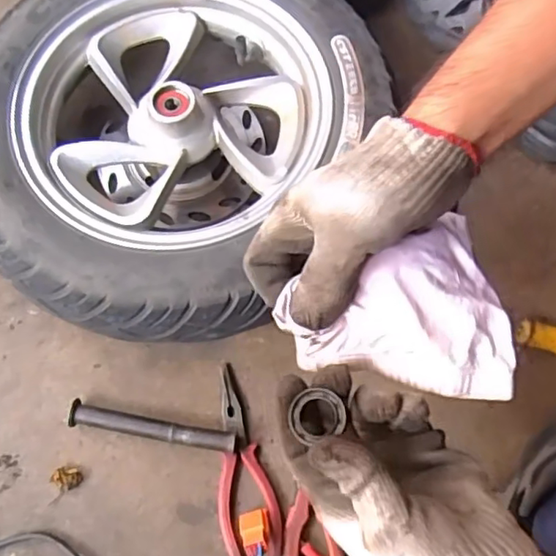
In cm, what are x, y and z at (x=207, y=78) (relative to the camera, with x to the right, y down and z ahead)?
(-8.2, -22.9, 65.8)

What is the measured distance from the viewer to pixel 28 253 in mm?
437

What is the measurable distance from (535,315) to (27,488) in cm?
47.3

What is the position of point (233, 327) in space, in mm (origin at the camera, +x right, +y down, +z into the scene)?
(-36, 38, 457)

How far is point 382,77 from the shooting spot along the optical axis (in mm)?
515

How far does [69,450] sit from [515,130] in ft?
1.365

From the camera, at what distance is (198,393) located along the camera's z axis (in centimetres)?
51.7

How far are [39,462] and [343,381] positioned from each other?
30.7 centimetres

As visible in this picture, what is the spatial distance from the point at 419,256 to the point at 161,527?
0.313m

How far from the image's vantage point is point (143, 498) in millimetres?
489

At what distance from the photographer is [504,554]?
0.311 metres

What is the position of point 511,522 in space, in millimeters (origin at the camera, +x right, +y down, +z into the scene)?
(120, 127, 328)

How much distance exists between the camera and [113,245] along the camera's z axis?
0.448 m

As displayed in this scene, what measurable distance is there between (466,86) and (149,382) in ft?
1.173

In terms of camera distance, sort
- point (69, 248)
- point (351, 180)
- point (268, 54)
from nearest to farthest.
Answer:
point (351, 180), point (69, 248), point (268, 54)

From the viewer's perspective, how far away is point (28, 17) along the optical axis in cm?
51.1

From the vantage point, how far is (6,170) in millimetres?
455

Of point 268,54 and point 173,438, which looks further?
point 268,54

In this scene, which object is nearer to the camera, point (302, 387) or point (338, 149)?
point (302, 387)

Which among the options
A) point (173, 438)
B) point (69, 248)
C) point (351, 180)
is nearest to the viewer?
point (351, 180)

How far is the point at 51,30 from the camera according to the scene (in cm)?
51.2

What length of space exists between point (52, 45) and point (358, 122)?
0.934ft

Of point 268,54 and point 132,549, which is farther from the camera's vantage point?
point 268,54
